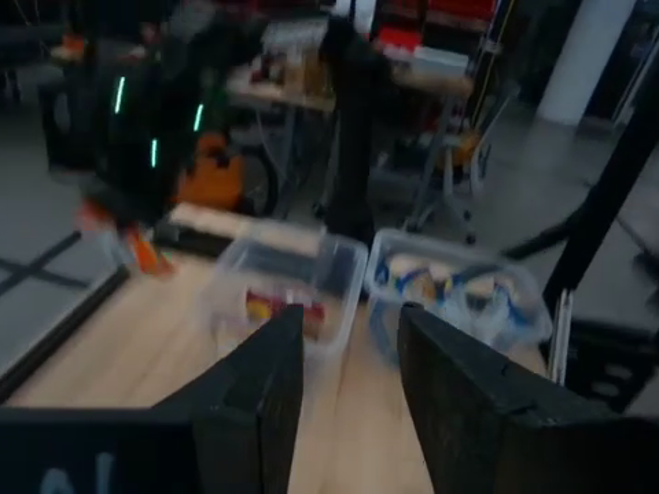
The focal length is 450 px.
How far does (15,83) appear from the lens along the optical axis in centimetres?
381.0

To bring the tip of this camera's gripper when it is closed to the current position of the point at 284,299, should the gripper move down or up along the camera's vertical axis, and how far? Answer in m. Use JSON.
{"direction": "down", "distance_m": 0.054}

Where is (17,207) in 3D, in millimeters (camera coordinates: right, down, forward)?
(-1815, -227, 2512)

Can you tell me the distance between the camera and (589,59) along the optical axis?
5.010 m

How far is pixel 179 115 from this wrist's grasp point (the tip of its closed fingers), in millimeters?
404

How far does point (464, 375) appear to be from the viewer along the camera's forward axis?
7.0 cm

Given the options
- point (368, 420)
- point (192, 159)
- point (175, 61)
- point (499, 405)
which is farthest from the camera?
point (368, 420)

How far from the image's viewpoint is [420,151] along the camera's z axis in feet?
10.298

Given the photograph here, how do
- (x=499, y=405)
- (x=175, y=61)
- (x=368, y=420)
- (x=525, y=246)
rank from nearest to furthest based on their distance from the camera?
(x=499, y=405), (x=175, y=61), (x=368, y=420), (x=525, y=246)

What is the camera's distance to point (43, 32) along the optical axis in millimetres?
3408

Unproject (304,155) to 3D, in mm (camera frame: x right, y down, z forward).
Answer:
(-221, -780, 3814)

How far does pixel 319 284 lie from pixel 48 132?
302.7 cm

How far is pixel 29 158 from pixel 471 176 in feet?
10.349

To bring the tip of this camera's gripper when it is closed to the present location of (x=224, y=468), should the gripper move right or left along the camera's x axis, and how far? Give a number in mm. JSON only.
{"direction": "left", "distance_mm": 17}

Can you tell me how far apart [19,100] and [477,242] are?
4.117 meters

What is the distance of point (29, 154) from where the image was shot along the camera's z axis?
123.26 inches

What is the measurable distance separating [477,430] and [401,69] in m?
2.851

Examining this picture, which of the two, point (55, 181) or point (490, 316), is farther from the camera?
point (55, 181)

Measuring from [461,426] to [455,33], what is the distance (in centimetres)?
454.4

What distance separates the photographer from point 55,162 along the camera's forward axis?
301.2 cm

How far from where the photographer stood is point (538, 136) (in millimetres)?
5348

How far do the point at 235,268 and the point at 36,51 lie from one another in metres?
3.955

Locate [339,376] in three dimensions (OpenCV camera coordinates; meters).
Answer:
(0.015, 0.192, 0.657)

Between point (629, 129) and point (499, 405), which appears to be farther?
point (629, 129)

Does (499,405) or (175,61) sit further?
(175,61)

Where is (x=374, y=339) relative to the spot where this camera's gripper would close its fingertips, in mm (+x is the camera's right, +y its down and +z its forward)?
(64, 128, 602)

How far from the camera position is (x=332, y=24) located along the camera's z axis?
21.52 inches
